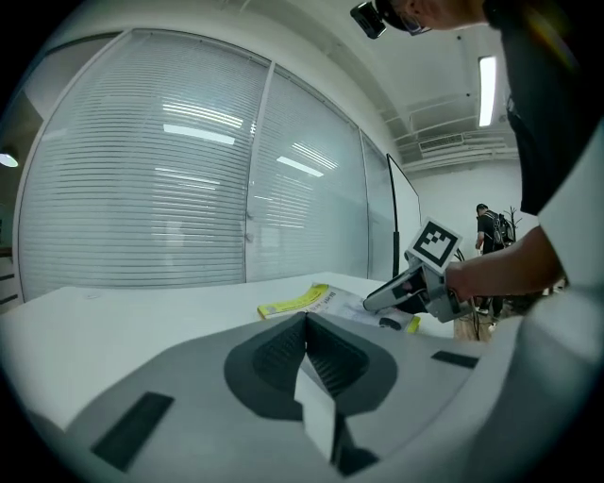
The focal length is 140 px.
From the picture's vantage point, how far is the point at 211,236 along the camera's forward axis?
0.485 meters

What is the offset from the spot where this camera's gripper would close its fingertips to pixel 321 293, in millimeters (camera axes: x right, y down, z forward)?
(37, 73, 217)

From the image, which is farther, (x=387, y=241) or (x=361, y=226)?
(x=387, y=241)

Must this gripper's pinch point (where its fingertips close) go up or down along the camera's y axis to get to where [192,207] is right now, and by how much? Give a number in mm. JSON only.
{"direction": "up", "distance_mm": 178}

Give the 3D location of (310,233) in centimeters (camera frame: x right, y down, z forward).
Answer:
(4.8, -4.4, 80.1)

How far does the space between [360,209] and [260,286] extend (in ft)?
3.344

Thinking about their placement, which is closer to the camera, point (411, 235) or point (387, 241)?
point (411, 235)

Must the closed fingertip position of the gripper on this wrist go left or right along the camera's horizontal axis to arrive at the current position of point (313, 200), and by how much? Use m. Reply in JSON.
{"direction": "right", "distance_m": 0.059}

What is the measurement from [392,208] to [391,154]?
1.034 m

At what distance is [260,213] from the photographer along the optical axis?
24.07 inches

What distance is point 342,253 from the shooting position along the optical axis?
0.982 meters

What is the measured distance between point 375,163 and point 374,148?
9.98 inches

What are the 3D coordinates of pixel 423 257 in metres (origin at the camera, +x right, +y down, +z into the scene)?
(0.176, 0.023, 0.170)

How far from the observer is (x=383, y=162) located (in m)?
1.641

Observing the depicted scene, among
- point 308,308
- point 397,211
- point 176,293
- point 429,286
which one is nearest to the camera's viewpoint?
point 429,286

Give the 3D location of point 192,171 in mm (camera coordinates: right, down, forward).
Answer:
(-414, -266, 429)

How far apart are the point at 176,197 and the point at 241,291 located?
1.342ft

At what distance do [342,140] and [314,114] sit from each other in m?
0.322

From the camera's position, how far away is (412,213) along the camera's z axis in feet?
3.732

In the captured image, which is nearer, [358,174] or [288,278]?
[288,278]

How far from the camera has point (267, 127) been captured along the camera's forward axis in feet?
2.032

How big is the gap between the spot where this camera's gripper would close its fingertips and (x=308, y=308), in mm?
207

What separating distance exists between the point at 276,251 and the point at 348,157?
1016 millimetres

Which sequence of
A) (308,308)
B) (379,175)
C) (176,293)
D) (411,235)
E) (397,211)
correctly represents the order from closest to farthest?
(308,308) < (176,293) < (397,211) < (411,235) < (379,175)

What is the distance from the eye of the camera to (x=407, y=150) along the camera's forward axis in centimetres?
221.5

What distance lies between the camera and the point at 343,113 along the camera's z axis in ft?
3.530

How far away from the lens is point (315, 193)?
0.829m
